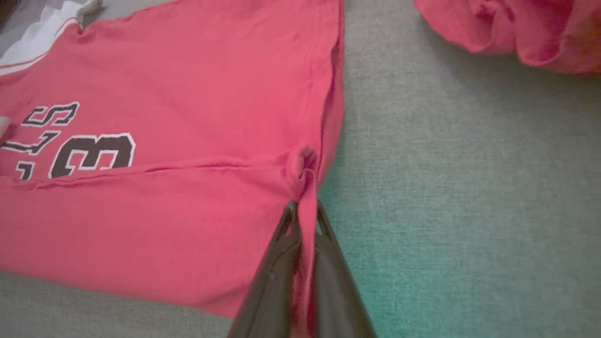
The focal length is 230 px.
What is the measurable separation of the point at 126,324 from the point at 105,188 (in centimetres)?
9.0

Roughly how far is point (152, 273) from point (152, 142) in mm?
87

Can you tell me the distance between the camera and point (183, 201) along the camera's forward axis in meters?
0.138

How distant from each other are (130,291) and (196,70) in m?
0.155

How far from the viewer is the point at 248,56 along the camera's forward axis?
164mm

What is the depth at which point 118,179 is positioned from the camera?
0.500 feet

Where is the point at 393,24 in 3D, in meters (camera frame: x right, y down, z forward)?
(0.062, -0.109, 0.151)

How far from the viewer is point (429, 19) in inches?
5.09

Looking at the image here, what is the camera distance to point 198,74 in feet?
0.553

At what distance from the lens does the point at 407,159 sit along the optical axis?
0.416ft

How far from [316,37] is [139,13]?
181 millimetres

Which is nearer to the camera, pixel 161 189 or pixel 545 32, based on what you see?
pixel 545 32

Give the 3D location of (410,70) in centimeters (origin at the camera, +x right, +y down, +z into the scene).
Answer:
(6.7, -7.1, 13.9)

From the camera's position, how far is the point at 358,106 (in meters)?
0.139

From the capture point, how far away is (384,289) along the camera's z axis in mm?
117

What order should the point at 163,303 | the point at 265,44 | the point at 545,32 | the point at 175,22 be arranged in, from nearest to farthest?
the point at 545,32
the point at 163,303
the point at 265,44
the point at 175,22

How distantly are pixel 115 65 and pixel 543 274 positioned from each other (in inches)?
12.84

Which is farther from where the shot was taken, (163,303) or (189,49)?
(189,49)

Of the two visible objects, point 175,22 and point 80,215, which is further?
point 175,22

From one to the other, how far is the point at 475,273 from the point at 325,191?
0.085 metres

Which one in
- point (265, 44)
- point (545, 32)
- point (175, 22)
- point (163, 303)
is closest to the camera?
point (545, 32)

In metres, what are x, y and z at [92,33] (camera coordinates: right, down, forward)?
(-0.202, -0.149, 0.212)

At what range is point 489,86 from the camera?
0.420 feet
